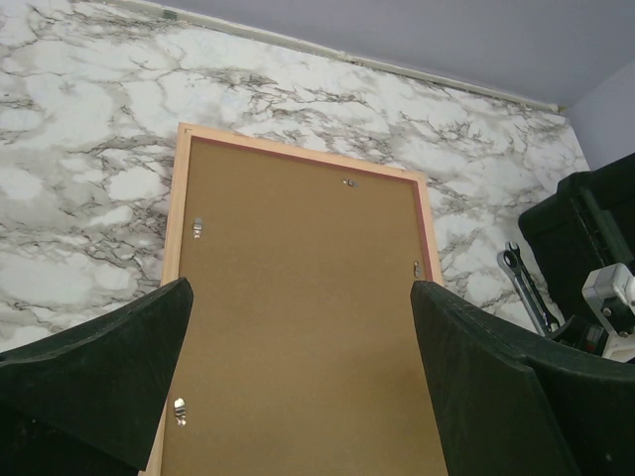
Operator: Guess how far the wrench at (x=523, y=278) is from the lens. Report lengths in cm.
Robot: 58.3 cm
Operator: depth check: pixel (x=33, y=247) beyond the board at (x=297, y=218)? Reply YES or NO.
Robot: NO
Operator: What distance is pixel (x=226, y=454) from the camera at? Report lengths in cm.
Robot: 34.0 cm
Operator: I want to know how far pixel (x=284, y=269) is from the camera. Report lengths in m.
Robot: 0.428 m
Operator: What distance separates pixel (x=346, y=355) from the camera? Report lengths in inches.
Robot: 16.5 in
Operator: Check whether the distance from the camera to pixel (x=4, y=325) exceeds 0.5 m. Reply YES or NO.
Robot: NO
